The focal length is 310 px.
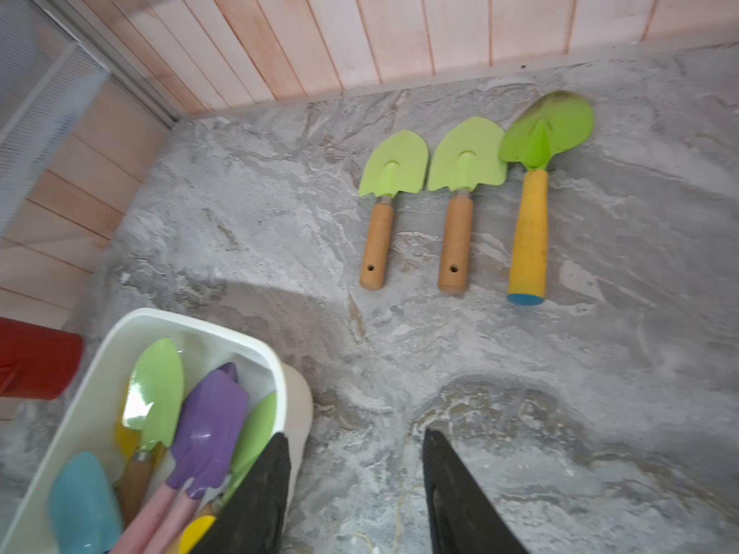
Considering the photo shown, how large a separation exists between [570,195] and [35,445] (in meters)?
0.692

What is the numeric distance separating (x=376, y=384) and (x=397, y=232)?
0.456 feet

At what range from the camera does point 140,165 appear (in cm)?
60.8

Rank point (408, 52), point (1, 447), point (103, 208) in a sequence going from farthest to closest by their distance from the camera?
point (103, 208)
point (1, 447)
point (408, 52)

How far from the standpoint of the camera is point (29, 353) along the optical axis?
0.382 meters

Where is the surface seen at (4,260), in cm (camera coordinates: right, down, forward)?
(-56.6, -2.4, 45.9)

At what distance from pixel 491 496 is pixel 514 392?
0.067 metres

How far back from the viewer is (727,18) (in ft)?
0.939

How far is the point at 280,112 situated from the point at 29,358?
456mm

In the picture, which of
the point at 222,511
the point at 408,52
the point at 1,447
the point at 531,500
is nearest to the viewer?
the point at 222,511

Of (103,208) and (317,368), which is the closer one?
(317,368)

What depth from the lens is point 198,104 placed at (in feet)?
1.953

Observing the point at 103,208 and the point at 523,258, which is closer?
the point at 523,258

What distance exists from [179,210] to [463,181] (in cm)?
42.9

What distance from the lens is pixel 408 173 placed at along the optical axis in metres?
0.322

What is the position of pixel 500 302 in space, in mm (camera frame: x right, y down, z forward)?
(106, 19, 257)

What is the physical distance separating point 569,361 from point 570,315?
0.032 metres

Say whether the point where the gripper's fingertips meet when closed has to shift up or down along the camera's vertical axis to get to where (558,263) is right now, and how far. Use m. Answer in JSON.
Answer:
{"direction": "up", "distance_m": 0.060}

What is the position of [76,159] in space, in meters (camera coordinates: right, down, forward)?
(-0.516, -0.193, 0.525)

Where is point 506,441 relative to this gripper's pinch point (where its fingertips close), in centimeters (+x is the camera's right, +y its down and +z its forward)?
(9.9, 5.9, 12.7)

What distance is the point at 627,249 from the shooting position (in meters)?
0.238

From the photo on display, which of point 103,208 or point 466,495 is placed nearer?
point 466,495

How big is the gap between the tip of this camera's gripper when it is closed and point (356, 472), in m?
0.182

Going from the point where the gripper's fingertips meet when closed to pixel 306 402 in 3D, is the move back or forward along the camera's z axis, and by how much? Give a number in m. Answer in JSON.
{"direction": "forward", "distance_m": 0.157}

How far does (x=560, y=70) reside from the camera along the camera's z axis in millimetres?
315

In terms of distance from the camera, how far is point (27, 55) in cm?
41.2

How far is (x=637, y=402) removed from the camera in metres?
0.206
